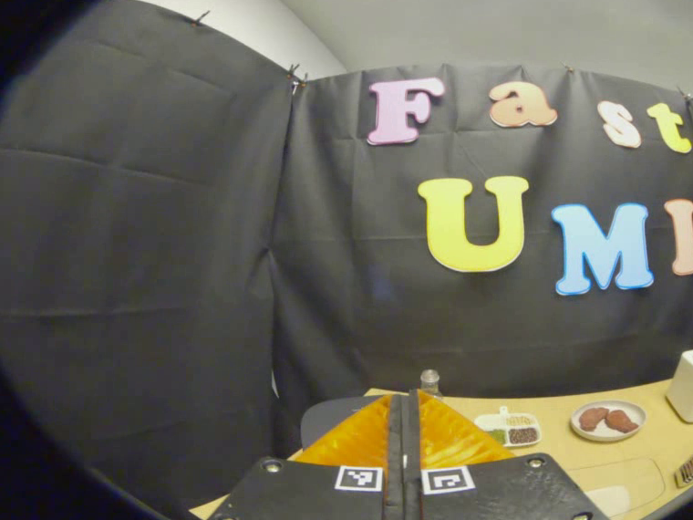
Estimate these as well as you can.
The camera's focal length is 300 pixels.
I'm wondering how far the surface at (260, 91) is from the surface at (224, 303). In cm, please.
roughly 97.0 centimeters

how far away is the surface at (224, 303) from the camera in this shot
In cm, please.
roughly 88.8 centimeters

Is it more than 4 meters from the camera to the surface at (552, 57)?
no

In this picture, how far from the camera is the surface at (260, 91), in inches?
roughly 40.4 inches

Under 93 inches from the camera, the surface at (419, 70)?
yes

